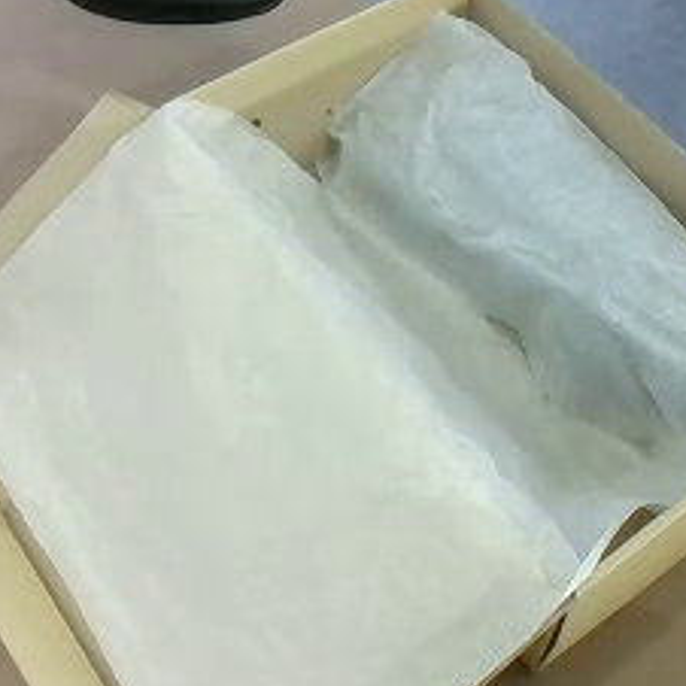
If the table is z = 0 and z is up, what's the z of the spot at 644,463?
Its height is 0.0 centimeters.

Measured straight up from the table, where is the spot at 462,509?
It's 11.9 centimeters up.

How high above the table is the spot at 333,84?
Its height is 8.3 centimeters.

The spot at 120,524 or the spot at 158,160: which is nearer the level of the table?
The spot at 120,524 is lower.

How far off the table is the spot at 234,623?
It's 5.1 centimeters up.

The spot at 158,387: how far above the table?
It's 7.6 centimeters up.

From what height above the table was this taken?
The camera is at 52.5 centimeters.

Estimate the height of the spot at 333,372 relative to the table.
Its height is 11.7 centimeters.

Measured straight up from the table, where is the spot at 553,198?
It's 9.6 centimeters up.

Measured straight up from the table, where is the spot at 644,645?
It's 0.0 centimeters up.

